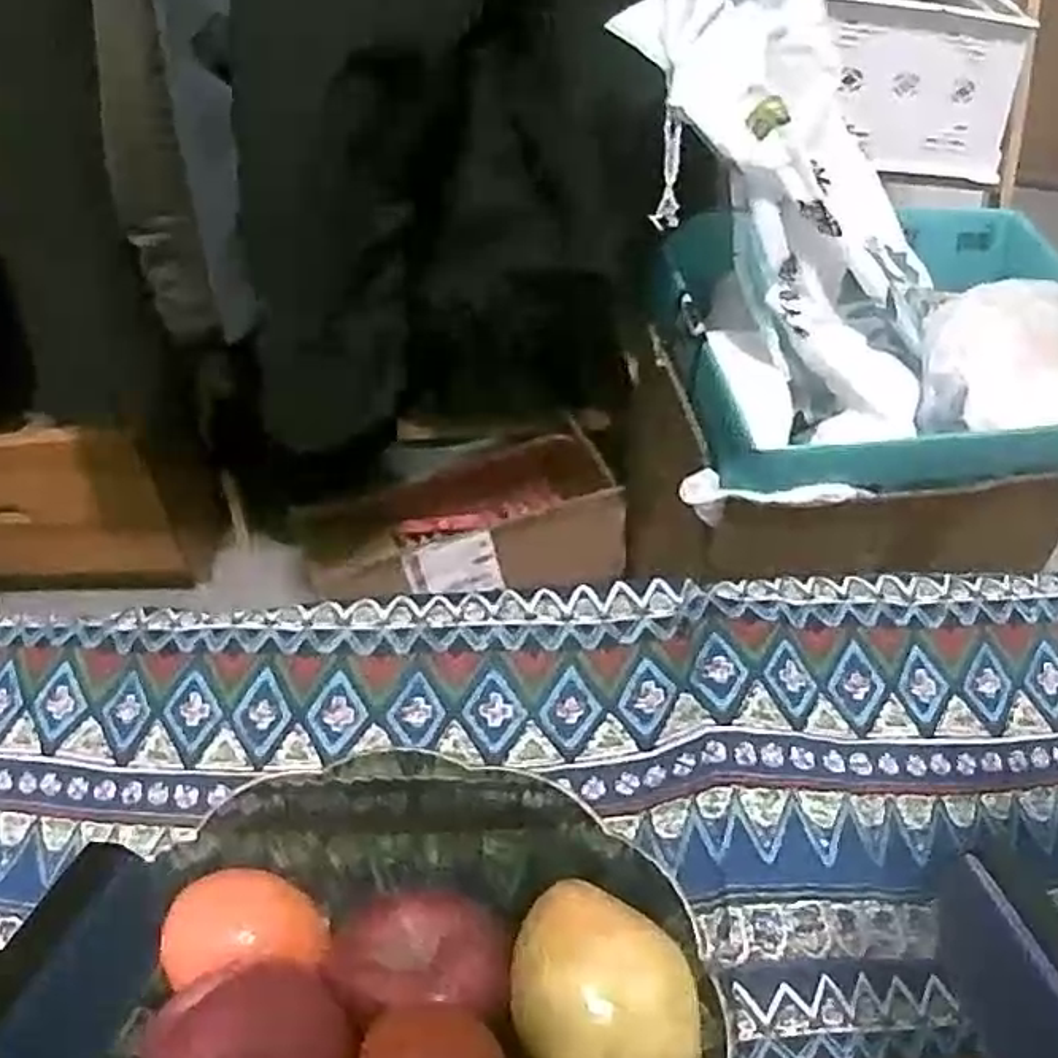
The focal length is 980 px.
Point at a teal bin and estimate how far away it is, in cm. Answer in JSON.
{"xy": [968, 250], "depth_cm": 77.8}
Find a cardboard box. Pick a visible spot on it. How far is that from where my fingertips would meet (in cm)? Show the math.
Where the fingertips would meet: pixel (541, 827), depth ≈ 13.1 cm
Cardboard box: pixel (528, 515), depth ≈ 81.4 cm
Ahead = object depth − fingertip depth = 81.4 − 13.1 = 68.3 cm
Right of the fingertips ≈ -1.2 cm
Down from the fingertips ≈ -8.3 cm
Distance = √(ahead² + right² + down²) = √(68.3² + (-1.2)² + (-8.3)²) = 68.8 cm
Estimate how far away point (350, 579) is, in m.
0.793
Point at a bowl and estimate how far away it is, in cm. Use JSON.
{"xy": [377, 823], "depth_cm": 38.6}
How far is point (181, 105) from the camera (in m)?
0.497
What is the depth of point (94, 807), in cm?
41.9
